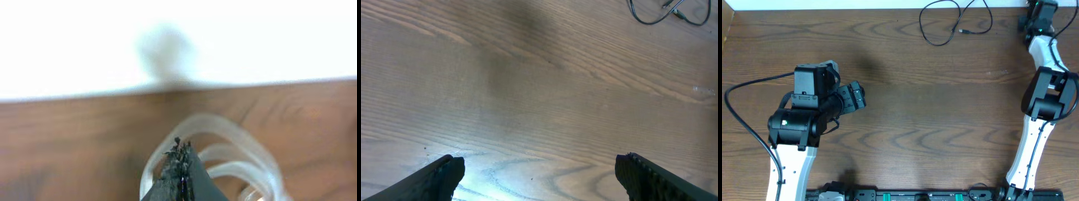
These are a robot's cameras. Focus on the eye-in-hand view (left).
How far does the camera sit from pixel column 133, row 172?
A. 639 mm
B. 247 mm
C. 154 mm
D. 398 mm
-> C. 154 mm
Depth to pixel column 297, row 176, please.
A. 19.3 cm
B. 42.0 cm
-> A. 19.3 cm
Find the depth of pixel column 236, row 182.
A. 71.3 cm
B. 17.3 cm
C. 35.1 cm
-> B. 17.3 cm
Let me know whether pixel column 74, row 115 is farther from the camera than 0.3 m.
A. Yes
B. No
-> B. No
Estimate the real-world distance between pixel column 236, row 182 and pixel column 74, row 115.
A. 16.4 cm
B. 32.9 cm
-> A. 16.4 cm
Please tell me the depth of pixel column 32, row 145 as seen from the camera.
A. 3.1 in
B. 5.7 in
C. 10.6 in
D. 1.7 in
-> B. 5.7 in
